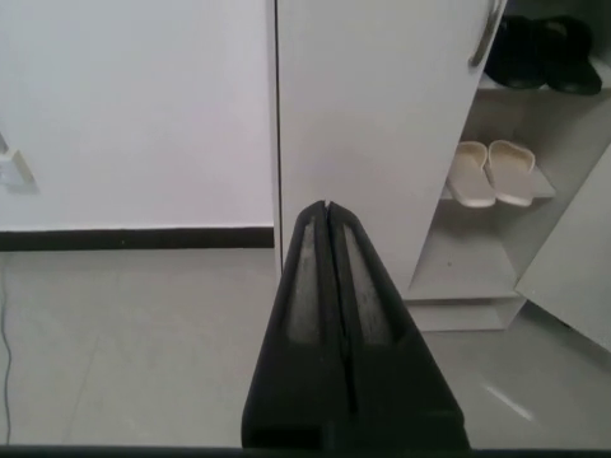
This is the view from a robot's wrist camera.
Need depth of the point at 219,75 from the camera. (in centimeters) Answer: 81.7 cm
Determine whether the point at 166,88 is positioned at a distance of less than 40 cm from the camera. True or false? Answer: False
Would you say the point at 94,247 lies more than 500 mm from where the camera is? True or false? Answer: True
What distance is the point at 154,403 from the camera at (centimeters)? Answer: 87.2 cm
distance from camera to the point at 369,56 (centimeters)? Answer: 50.7 cm
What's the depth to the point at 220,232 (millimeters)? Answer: 1108 mm
